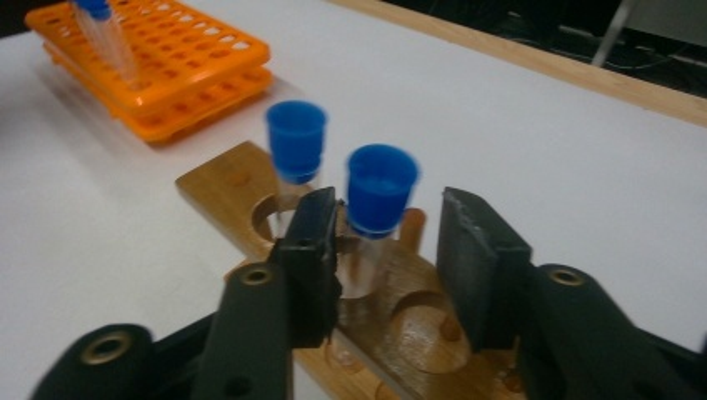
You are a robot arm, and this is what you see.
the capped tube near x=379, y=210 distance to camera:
6.9 cm
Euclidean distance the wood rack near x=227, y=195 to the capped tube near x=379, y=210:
8.0 cm
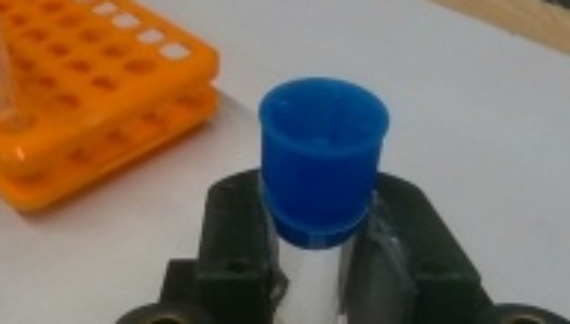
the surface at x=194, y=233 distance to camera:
29.7 cm
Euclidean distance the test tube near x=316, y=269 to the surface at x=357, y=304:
1.0 cm
